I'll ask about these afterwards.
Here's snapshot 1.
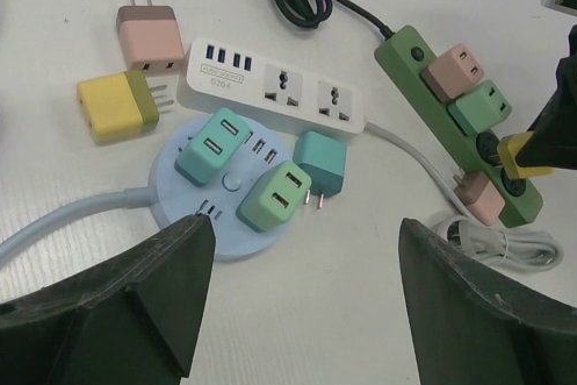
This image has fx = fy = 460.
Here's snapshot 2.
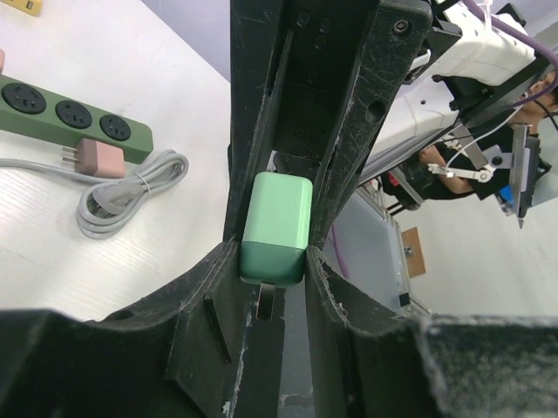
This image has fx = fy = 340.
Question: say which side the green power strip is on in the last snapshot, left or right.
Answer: left

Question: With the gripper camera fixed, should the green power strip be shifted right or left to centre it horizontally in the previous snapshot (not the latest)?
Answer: left

